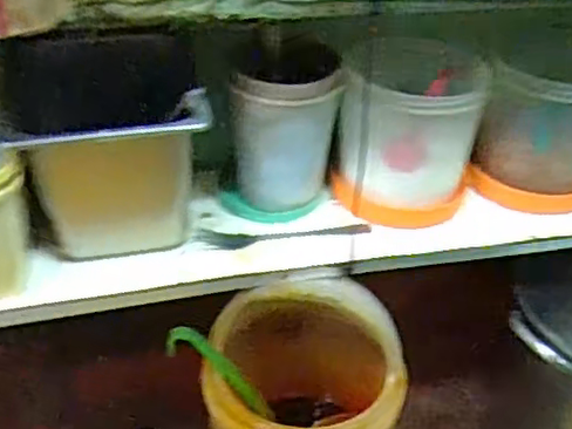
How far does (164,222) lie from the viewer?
65.0 centimetres

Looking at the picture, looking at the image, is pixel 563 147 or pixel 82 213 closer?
pixel 82 213

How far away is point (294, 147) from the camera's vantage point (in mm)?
657

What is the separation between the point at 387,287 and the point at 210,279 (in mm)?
245

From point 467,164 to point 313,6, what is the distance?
10.66 inches

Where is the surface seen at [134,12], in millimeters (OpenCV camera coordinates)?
(-101, -135, 488)

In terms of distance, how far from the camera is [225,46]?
2.179 feet

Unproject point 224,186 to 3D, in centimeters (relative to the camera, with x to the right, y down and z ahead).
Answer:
(-6.1, -2.7, 71.9)

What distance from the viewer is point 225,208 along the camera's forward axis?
717mm

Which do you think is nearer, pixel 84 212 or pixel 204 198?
pixel 84 212

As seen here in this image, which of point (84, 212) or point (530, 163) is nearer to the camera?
point (84, 212)

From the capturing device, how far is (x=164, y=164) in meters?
0.62

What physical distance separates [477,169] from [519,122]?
0.201 feet

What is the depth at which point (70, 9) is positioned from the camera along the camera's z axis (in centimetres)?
47.8

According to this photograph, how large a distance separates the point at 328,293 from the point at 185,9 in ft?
0.97

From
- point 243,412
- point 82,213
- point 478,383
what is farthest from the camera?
point 478,383

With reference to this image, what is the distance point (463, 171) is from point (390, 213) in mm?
85

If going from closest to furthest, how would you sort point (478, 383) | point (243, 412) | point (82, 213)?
1. point (82, 213)
2. point (243, 412)
3. point (478, 383)

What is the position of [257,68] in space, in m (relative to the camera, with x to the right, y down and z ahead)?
(-0.027, -0.135, 0.678)

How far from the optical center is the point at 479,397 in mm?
873

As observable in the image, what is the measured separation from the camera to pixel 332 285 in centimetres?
67.2

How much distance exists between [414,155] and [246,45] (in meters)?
0.19

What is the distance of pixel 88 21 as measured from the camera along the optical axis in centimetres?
49.0
